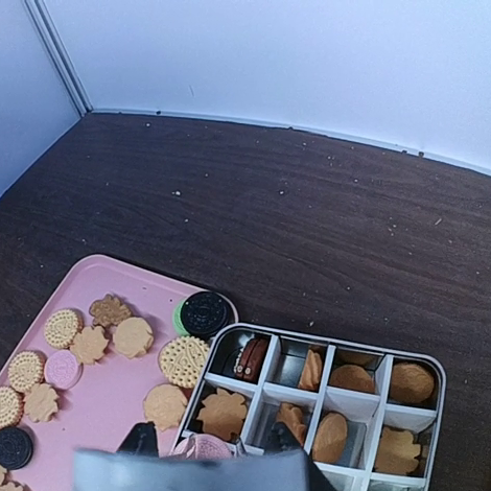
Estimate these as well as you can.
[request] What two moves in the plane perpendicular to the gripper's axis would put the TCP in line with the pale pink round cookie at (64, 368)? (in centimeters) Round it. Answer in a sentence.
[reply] Shift 15 centimeters left and 16 centimeters down.
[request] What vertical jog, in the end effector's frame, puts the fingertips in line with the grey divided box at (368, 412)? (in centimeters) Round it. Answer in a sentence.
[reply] Move 11 centimeters down.
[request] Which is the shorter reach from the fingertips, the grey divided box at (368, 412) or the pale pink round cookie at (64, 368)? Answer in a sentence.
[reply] The grey divided box is closer.
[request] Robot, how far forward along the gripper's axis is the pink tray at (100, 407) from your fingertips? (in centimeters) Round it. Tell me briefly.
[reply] Looks like 16 centimeters.
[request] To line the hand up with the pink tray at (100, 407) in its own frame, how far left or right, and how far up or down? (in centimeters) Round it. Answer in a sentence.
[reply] Shift 10 centimeters left and 17 centimeters down.
